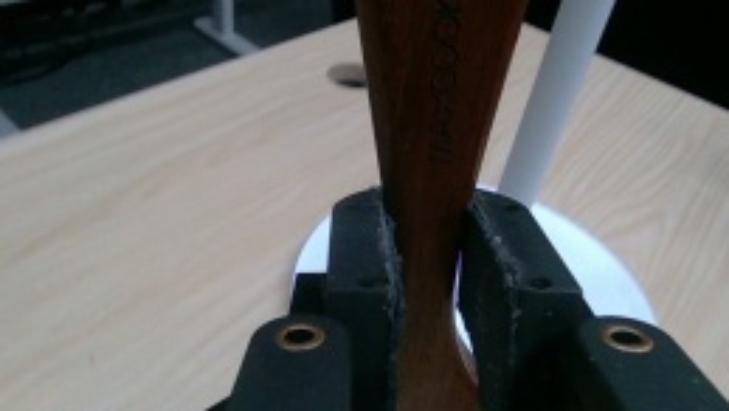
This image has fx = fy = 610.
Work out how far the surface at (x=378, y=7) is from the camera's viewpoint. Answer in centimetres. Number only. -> 7.8
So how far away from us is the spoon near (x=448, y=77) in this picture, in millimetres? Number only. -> 84
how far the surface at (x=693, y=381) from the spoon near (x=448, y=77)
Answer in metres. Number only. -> 0.047
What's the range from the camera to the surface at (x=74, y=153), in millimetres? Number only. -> 423
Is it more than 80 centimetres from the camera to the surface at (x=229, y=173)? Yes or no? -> No
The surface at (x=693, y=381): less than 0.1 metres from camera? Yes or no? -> Yes
